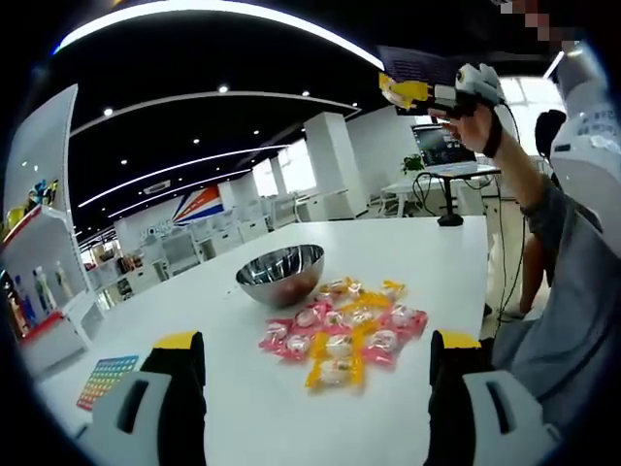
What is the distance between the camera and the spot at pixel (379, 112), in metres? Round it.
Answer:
About 4.38 metres.
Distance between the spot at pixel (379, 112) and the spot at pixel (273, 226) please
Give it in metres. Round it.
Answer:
About 4.06 metres apart.
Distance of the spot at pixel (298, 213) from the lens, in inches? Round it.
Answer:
The spot at pixel (298, 213) sits about 126 inches away.
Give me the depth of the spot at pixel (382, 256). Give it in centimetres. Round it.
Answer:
Its depth is about 54 centimetres.
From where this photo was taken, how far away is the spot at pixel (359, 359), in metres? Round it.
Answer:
I'd estimate 0.23 metres.
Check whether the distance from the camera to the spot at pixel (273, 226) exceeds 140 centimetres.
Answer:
yep
